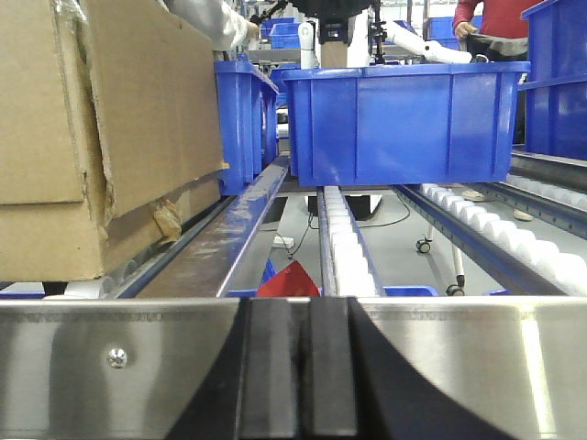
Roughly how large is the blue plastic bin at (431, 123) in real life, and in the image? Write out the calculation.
True span ≈ 32.8 cm
Edge pixels: (289, 127), (514, 121)
Span in the image = √((514 − 289)² + (127 − 121)²) = 225 px
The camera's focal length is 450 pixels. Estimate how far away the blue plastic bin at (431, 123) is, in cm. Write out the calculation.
Distance = focal length × true span ÷ span in the image = 450 × 32.8 ÷ 225 = 65.6 cm
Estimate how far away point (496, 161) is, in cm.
67.9
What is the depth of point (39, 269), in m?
0.288
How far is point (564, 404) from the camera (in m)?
0.191
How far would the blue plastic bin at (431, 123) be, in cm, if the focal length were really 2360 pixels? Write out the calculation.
Distance = focal length × true span ÷ span in the image = 2360 × 32.8 ÷ 225 = 344.0 cm
